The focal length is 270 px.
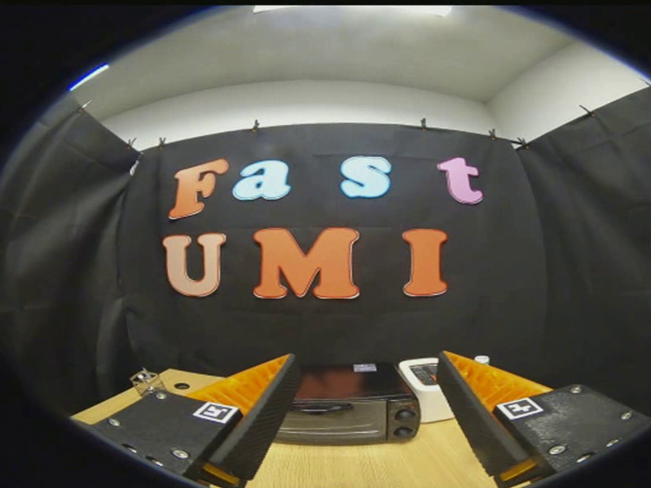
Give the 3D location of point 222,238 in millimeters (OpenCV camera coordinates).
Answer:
(-382, -30, 939)

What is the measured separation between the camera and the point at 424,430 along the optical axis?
1.193ft

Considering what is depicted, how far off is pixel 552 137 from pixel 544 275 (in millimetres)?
742

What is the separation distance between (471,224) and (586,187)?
550 mm

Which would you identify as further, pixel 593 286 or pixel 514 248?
pixel 514 248

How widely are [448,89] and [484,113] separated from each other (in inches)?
14.68

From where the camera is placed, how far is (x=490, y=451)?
4.7cm

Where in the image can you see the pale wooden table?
[409, 467]

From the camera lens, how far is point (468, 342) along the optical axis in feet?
2.655

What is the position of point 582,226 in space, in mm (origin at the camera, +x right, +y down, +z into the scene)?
(948, -111, 651)

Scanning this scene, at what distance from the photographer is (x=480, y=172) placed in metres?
0.962

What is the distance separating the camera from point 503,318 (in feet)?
2.638

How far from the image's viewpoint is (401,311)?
0.842 m

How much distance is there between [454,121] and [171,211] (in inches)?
73.18

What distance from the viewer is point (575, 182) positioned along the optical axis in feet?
2.256

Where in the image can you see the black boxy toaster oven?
(349, 406)

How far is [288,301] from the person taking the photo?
877 millimetres

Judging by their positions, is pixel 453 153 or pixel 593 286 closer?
pixel 593 286
